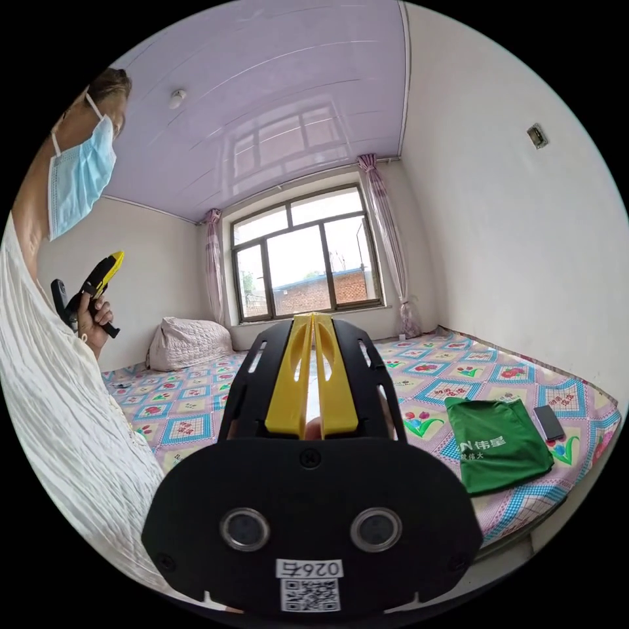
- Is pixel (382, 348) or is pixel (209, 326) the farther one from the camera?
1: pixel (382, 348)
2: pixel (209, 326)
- 2: pixel (209, 326)
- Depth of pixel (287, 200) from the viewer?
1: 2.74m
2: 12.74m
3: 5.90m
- 1: 2.74m
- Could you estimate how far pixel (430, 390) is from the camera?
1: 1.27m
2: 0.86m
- 2: 0.86m
